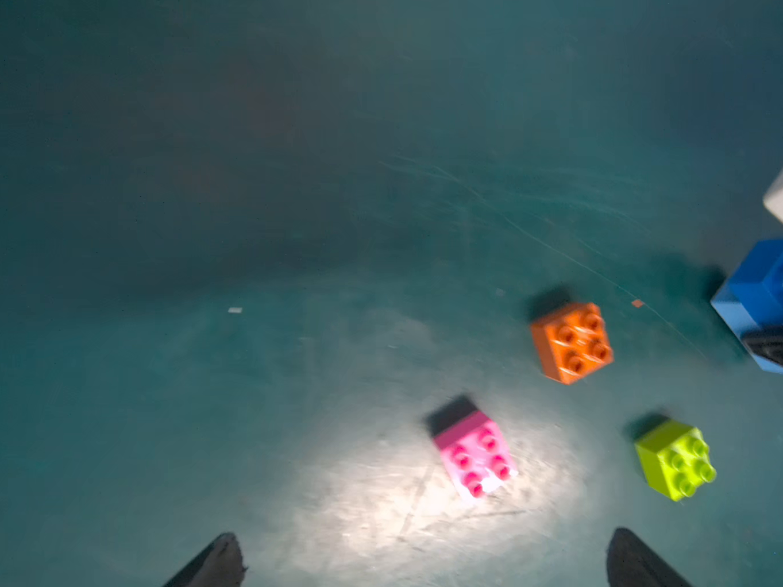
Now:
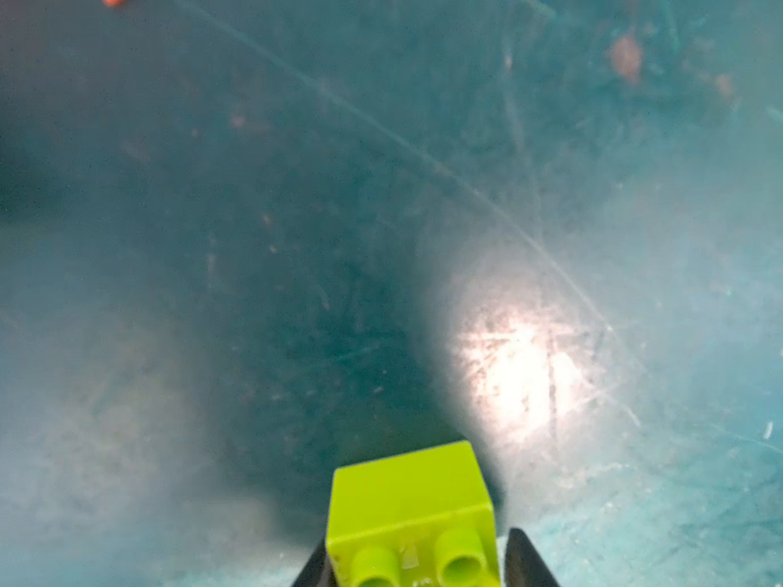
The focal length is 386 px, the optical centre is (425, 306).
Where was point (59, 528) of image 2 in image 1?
[573, 442]
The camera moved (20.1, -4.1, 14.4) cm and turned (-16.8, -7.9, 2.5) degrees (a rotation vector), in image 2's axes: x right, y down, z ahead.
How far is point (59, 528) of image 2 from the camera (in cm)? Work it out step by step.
In image 1: (573, 442)
Lens distortion: small, but non-square pixels can throw off triangulation
Estimated depth ≈ 8.3 cm
